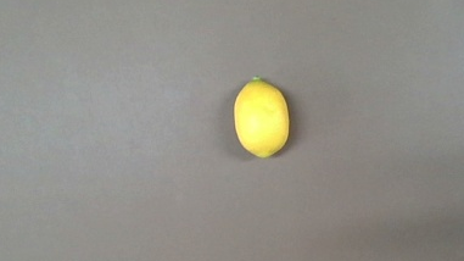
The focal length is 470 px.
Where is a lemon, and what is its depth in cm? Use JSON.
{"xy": [260, 104], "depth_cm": 52.4}
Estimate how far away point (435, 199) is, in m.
0.583
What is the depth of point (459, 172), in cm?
57.8
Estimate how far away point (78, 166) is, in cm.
59.7
